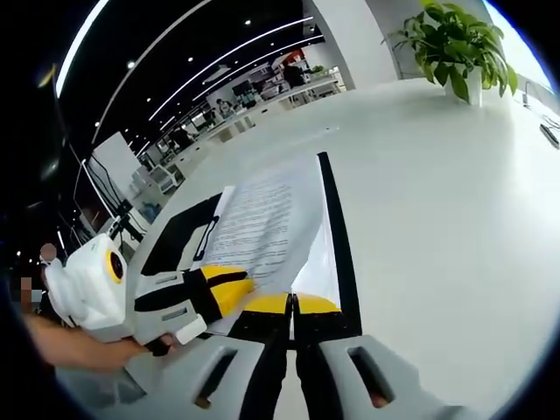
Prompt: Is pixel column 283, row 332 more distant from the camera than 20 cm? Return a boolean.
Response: False

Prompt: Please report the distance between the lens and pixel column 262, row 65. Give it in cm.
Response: 460.0 cm

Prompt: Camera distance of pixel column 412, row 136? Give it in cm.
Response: 26.0 cm

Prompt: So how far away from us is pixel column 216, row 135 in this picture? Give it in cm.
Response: 259.5 cm

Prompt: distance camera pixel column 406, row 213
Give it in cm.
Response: 16.8 cm

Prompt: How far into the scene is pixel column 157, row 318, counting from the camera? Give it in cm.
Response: 11.1 cm

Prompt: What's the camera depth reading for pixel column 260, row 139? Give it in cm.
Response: 66.3 cm

